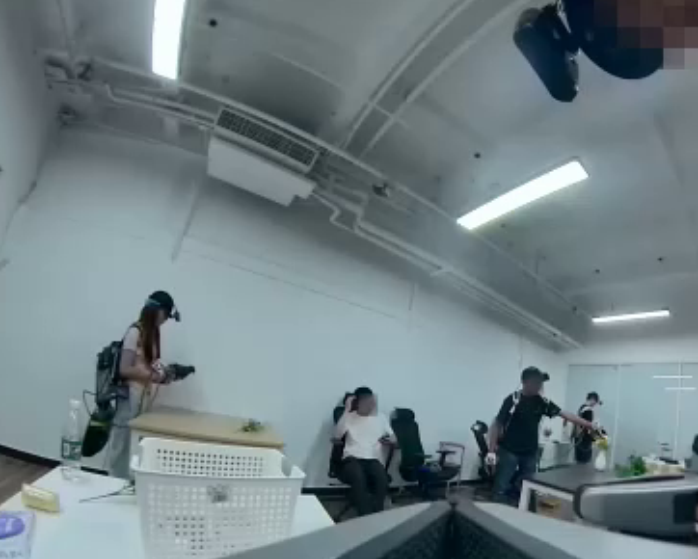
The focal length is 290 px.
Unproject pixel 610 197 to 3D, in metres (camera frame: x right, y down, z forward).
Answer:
(2.800, -1.153, 2.520)

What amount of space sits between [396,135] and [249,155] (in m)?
1.40

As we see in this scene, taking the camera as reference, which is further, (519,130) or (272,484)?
(519,130)

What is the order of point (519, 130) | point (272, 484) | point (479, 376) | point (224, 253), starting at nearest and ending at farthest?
point (272, 484), point (519, 130), point (224, 253), point (479, 376)

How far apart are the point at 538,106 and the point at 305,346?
10.313 ft

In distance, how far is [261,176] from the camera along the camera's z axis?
283.7 cm

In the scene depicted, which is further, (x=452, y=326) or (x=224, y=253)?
(x=452, y=326)

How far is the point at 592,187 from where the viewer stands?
2.54 m

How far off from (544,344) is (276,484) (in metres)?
5.77

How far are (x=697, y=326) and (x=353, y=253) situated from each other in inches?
217.63

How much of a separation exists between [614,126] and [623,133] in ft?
0.45

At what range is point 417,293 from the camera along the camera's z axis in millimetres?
3786

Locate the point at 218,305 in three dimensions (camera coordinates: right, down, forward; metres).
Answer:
(-1.245, 0.205, 2.871)

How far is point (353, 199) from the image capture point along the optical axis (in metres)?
3.11

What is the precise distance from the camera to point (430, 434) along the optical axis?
3256 millimetres

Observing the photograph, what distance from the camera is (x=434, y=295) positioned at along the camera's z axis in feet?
12.75

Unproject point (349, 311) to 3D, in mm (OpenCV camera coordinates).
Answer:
(4, 352, 3364)

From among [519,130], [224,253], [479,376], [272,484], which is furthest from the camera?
[479,376]

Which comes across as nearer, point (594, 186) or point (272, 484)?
point (272, 484)

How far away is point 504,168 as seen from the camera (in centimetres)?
289.1

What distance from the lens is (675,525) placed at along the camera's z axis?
0.167ft

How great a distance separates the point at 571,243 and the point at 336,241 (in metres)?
3.26

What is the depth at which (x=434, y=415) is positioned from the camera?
3.36 meters
